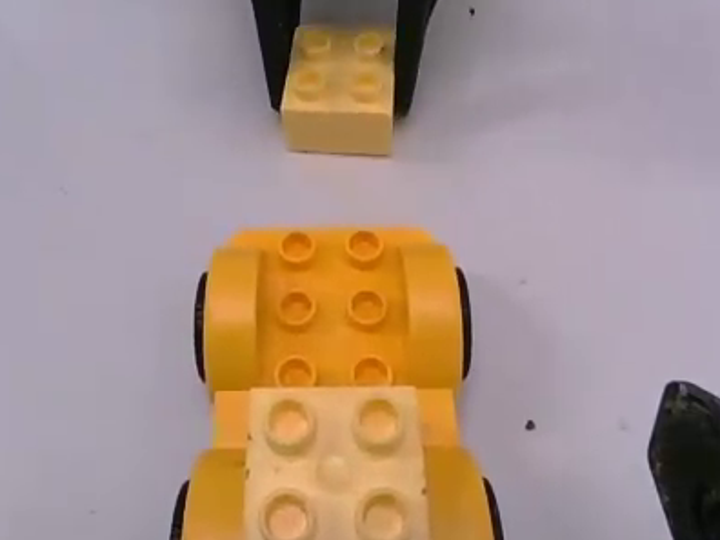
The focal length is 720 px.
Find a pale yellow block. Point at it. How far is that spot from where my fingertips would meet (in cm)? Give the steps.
Where the fingertips would meet: at (307, 427), depth ~ 9.5 cm
Pale yellow block: at (333, 486), depth ~ 12.1 cm
Forward = object depth - fingertip depth = 12.1 - 9.5 = 2.6 cm
Right of the fingertips ~ 0.5 cm
Down from the fingertips ~ 2.0 cm
Straight-line distance = sqrt(forward**2 + right**2 + down**2) = sqrt(2.6**2 + 0.5**2 + 2.0**2) = 3.3 cm
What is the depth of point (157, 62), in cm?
24.4
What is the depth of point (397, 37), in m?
0.202
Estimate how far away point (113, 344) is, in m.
0.181
